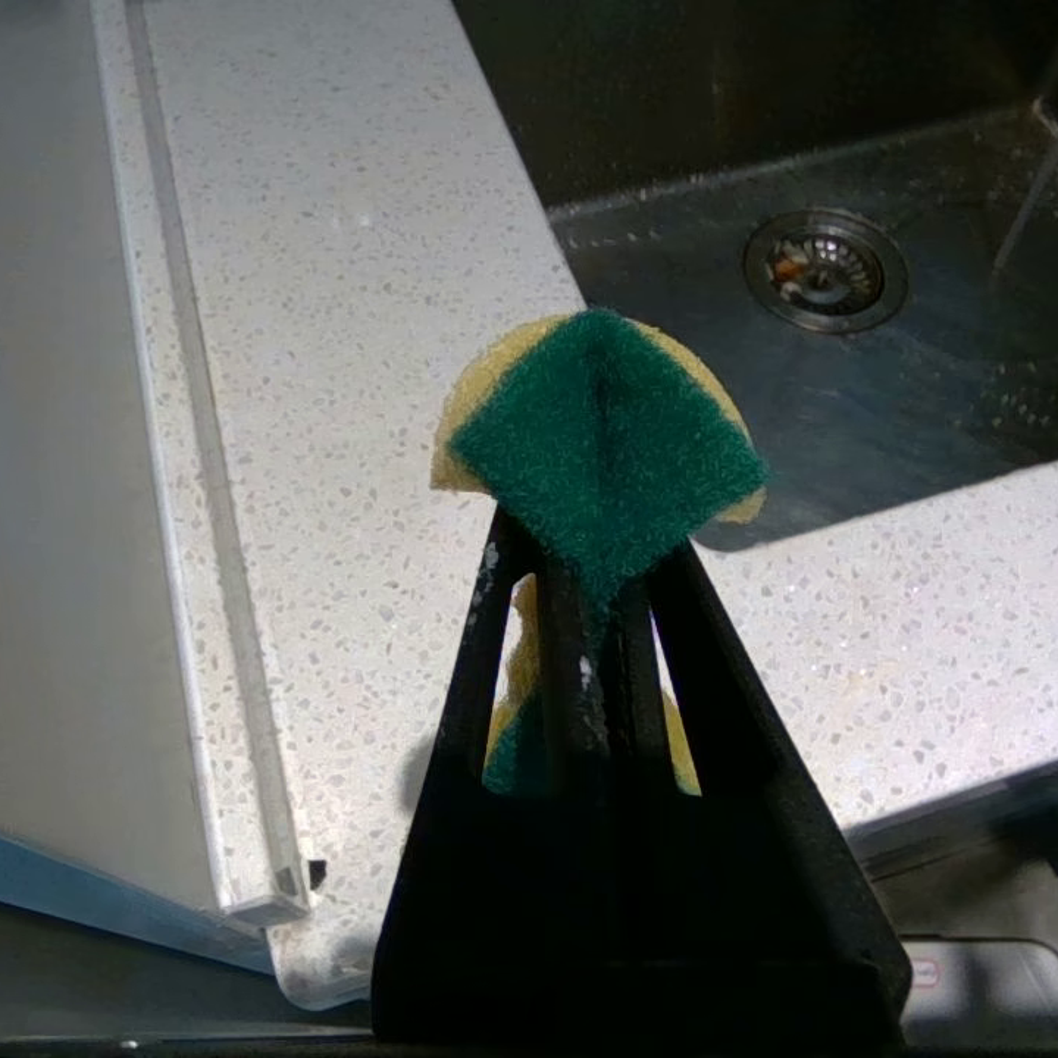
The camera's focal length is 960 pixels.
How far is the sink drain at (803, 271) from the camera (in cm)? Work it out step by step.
True size ≈ 11.7 cm
Opposite edges: (745, 271), (905, 271)
Apparent size = 905 - 745 = 160 px
Depth = focal length * true size / apparent size = 960 * 11.7 / 160 = 70.2 cm
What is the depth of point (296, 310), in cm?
39.8
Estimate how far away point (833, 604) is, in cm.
33.2
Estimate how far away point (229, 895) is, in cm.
25.0
